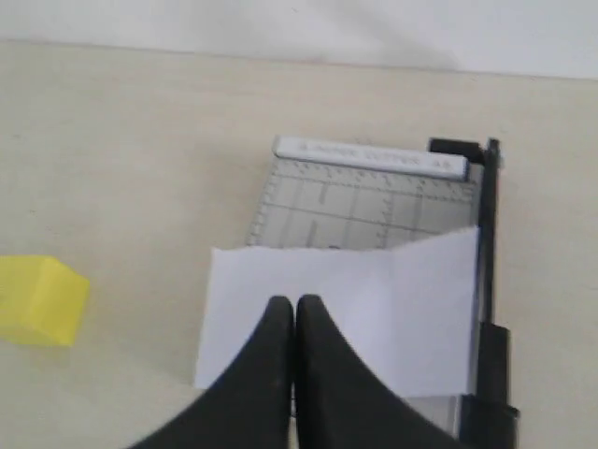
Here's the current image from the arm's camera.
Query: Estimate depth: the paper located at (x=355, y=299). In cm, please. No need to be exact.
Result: Roughly 34 cm from the viewpoint.
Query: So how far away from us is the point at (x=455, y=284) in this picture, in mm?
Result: It's roughly 313 mm from the lens.
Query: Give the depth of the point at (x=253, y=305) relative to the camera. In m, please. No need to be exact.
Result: 0.35 m or so.
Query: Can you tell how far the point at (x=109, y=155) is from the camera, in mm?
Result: Roughly 534 mm from the viewpoint.
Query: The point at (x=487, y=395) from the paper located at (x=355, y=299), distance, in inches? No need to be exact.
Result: Around 6 in.
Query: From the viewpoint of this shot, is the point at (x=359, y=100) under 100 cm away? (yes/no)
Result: Yes.
